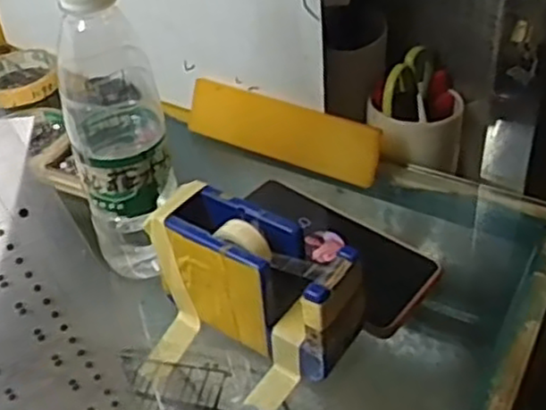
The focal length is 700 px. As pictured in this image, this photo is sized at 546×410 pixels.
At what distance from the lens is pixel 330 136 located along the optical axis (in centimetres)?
60.3

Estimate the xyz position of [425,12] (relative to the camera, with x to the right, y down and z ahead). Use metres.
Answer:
(0.142, -0.178, 0.631)

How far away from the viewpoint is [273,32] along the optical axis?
576 mm

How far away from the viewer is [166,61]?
2.227 ft

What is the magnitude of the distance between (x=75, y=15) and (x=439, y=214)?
366 mm

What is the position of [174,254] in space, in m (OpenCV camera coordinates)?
(-0.063, 0.030, 0.464)

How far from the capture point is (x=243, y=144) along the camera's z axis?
64.7cm

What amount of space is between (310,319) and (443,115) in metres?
0.32

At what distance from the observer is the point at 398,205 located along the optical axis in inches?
25.52

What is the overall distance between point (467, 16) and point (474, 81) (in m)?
0.06

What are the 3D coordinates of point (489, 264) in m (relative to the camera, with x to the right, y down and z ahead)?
(0.197, 0.053, 0.644)

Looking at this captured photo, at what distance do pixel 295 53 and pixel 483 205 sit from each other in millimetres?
204

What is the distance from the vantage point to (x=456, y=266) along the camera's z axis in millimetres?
691

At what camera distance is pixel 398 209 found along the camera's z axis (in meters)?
0.65

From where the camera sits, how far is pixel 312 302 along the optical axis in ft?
1.32

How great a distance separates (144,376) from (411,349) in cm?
30.2

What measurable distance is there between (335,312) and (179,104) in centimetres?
35.9

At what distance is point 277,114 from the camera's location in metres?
0.63
